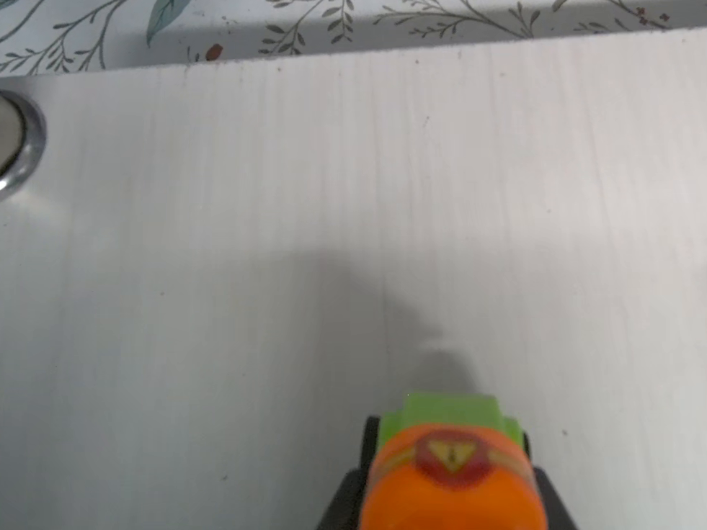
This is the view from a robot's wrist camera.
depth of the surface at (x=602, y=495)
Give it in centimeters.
9.9 cm
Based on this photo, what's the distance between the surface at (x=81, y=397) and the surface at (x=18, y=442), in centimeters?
1.4 cm
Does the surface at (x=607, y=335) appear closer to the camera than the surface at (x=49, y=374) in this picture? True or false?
true
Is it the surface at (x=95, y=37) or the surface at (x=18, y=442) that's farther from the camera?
the surface at (x=95, y=37)
